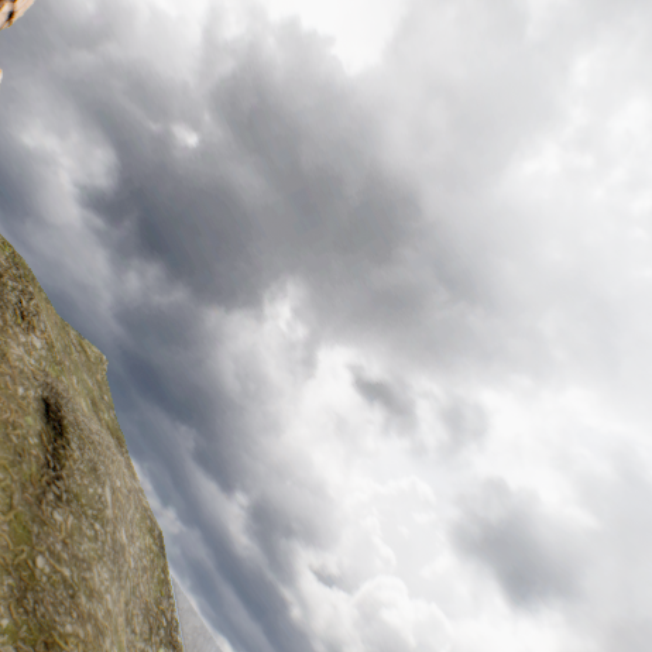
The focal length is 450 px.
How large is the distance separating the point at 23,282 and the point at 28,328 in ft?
18.2

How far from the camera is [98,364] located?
2650 inches

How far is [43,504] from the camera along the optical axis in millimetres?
28117

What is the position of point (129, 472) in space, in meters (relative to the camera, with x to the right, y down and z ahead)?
(-23.25, 16.48, 56.05)

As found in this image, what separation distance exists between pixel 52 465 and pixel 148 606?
18712 millimetres

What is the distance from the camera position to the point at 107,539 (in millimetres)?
34136

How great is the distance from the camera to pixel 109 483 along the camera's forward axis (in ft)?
122

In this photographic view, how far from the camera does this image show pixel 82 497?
3310cm

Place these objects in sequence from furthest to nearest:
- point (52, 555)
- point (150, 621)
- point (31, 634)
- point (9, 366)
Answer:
point (150, 621), point (9, 366), point (52, 555), point (31, 634)

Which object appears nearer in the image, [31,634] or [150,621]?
[31,634]

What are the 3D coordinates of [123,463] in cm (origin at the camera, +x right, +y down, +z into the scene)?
(-2365, 1531, 5533)

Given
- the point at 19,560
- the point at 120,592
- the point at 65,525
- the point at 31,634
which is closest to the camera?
the point at 31,634

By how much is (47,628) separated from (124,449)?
131 ft

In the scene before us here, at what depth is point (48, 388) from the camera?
37287 mm

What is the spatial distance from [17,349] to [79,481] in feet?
36.0

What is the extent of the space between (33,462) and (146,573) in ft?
66.1

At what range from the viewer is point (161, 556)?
166ft

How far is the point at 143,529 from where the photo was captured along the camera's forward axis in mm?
47748

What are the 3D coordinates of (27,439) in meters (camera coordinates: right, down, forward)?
(-19.04, 6.86, 30.30)

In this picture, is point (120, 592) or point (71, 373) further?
point (71, 373)

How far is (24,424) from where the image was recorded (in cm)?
3090

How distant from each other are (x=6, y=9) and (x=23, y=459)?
24.1m

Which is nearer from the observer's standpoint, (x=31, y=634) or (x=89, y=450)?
(x=31, y=634)
